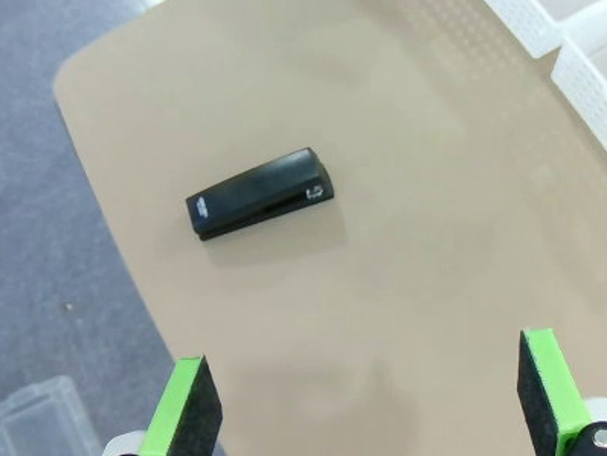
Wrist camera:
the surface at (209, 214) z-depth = 43.6 centimetres
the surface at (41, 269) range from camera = 144.2 centimetres
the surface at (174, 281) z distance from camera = 46.3 centimetres
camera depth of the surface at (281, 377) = 43.6 centimetres
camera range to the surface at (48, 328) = 139.7 centimetres
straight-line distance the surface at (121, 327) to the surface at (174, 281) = 101.3 centimetres
